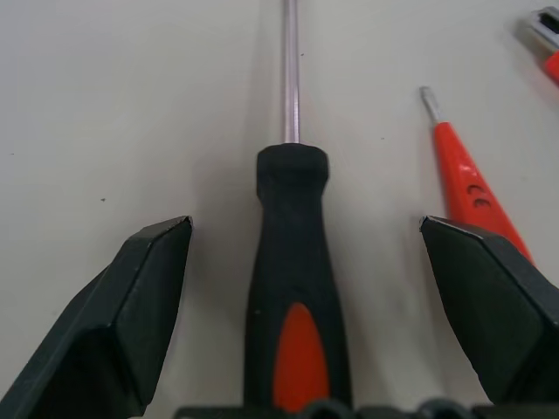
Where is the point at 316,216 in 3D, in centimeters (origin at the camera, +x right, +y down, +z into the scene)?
(1.0, 0.1, 9.1)

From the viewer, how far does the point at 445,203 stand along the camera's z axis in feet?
0.359

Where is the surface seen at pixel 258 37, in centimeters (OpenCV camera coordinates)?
(-0.8, -6.6, 12.9)

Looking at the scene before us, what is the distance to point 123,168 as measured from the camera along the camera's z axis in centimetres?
10.5

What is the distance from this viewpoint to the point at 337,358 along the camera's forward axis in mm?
73

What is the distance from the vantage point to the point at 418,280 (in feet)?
0.322

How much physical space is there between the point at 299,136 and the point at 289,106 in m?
0.012

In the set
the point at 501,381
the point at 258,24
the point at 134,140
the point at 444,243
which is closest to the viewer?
the point at 501,381

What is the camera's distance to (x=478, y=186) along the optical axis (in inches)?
4.17

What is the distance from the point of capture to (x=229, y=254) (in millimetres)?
99

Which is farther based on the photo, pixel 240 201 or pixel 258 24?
pixel 258 24

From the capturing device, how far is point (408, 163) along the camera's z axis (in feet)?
0.365

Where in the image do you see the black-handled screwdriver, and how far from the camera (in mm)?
[296, 289], 78 mm

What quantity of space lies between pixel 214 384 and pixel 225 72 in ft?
0.327

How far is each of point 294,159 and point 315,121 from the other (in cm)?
2.5

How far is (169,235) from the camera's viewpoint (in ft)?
0.269

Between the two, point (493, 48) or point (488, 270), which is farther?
point (493, 48)
